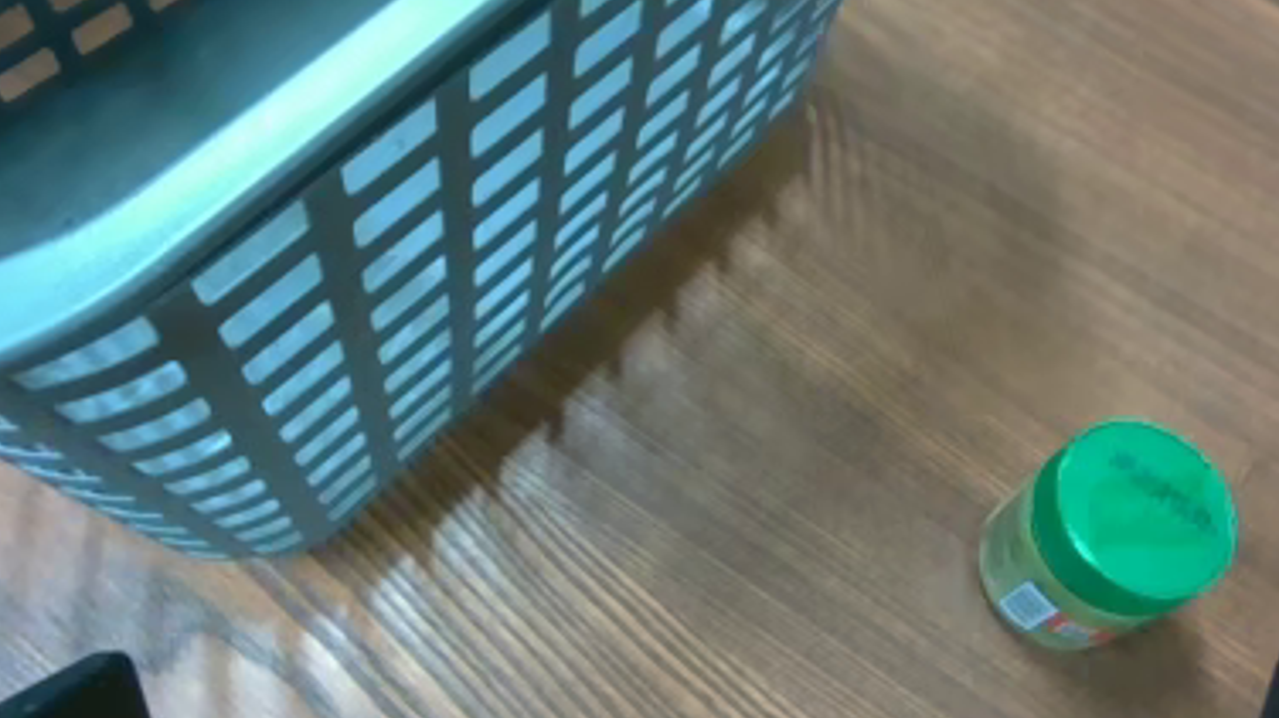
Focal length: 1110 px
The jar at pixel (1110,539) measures 6.3 cm across.
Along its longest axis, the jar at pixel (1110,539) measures 9.7 cm.
